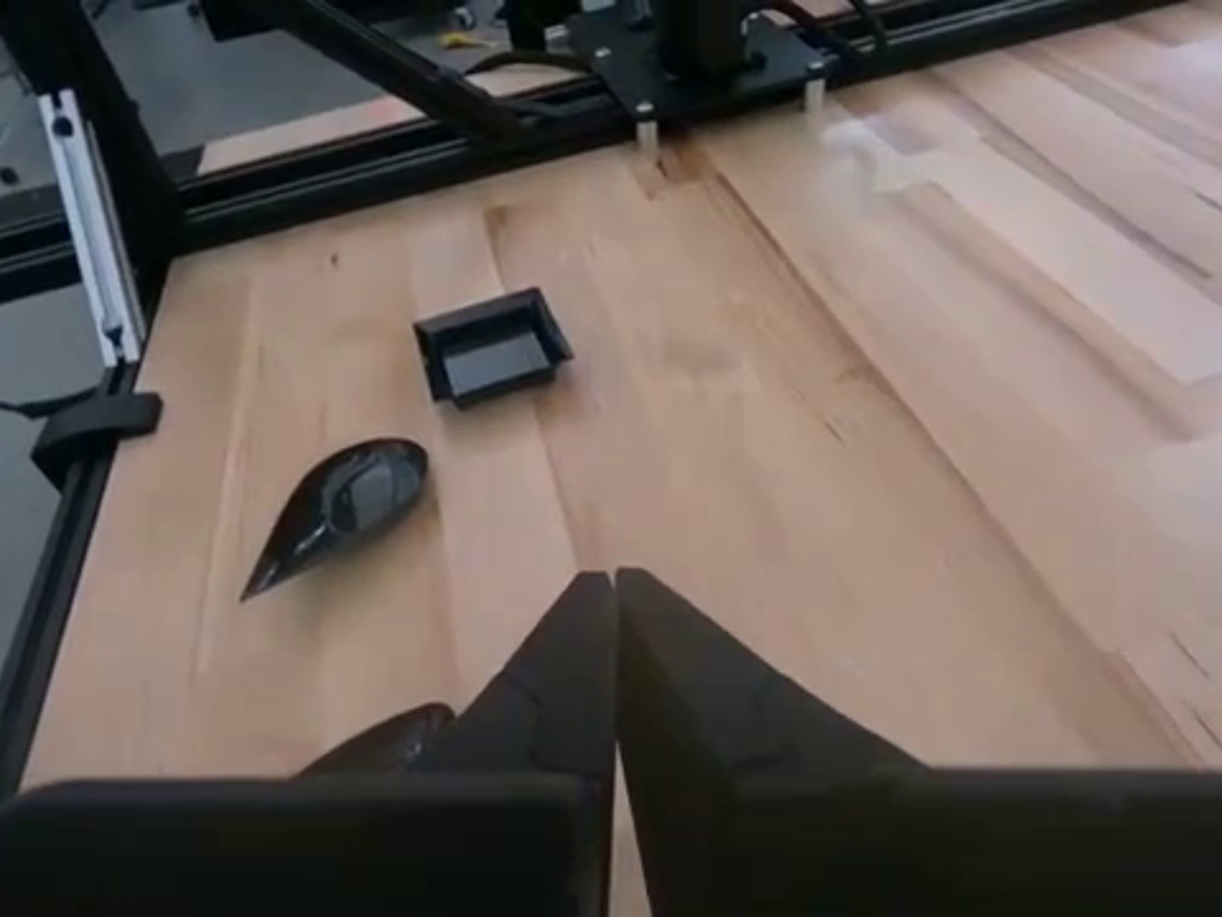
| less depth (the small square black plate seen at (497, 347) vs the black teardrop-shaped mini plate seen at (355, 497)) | the black teardrop-shaped mini plate |
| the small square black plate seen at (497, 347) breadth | 0.062 metres |
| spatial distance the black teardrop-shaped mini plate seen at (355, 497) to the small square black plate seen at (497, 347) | 0.102 metres |
